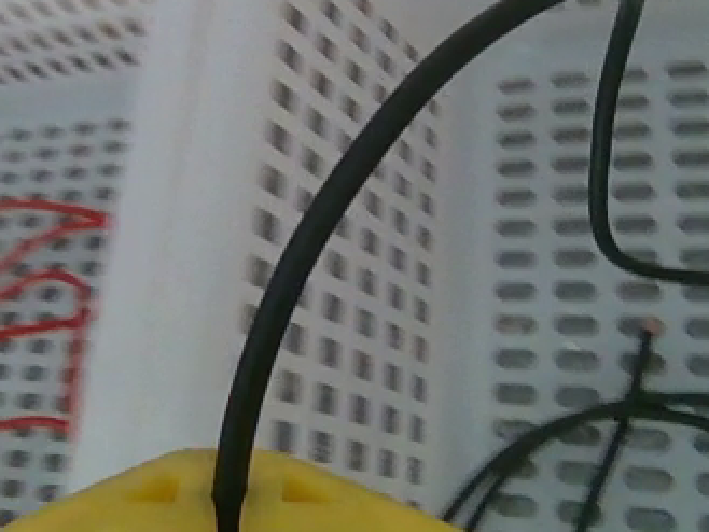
From the camera, how far is pixel (x=677, y=98)? Tell me briefly. -> About 25.0 centimeters.
From the camera, how far is pixel (x=50, y=160)? Tell me briefly. -> About 31.3 centimeters.
From the camera, how far is pixel (x=391, y=365)? Tell me briefly. -> About 21.7 centimeters.
From the camera, how far is pixel (x=70, y=319)? Tell me briefly. -> About 28.4 centimeters.
From the camera, how far is pixel (x=503, y=177)? Tell me briefly. -> About 25.8 centimeters.
From the camera, how far is pixel (x=401, y=182)? Tell me briefly. -> About 23.0 centimeters.
